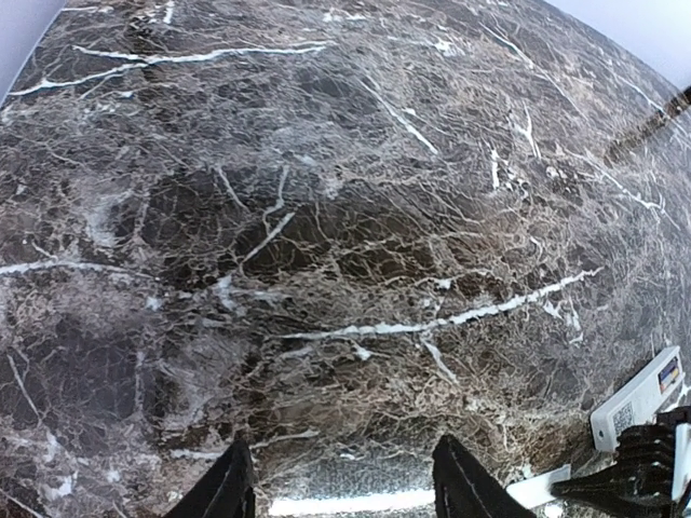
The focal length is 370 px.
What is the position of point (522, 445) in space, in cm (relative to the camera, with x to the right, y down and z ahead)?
(12.8, 12.7, 21.1)

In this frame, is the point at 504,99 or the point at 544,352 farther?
the point at 504,99

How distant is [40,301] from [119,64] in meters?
0.195

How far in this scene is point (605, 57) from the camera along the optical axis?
423 mm

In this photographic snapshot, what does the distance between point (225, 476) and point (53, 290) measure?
186 millimetres

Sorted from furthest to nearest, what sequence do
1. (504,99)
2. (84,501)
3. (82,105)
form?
(504,99) > (82,105) > (84,501)

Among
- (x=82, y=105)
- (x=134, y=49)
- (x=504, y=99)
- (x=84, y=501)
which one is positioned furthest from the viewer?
(x=504, y=99)

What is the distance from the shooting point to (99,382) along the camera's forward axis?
6.79 inches

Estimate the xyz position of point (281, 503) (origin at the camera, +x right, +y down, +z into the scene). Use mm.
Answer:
(-31, 135, 174)

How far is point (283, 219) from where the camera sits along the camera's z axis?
225 millimetres

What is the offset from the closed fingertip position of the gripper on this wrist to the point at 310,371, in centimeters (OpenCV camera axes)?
(-1.7, 0.8, 10.9)

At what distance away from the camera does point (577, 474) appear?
0.694ft

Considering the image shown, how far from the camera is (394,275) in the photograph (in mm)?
229

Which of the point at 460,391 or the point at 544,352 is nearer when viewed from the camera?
the point at 460,391

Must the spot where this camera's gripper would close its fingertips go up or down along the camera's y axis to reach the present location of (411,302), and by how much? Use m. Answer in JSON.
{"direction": "up", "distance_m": 0.028}

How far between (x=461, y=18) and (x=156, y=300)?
41.2 centimetres

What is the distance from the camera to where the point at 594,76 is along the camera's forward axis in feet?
1.263

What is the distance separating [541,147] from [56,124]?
41.2 cm

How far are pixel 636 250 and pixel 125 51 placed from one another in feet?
1.692

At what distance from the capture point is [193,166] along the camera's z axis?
22.3 cm

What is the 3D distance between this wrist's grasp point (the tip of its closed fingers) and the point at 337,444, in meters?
0.110

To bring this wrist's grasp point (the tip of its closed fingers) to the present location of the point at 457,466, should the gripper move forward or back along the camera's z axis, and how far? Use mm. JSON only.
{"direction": "back", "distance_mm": 19}

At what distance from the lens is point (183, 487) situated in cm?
16.5

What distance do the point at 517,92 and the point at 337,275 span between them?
274 millimetres

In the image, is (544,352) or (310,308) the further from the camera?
(544,352)

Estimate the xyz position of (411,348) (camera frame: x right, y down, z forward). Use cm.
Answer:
(4.6, 5.3, 21.7)

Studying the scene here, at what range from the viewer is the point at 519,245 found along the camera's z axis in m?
0.258
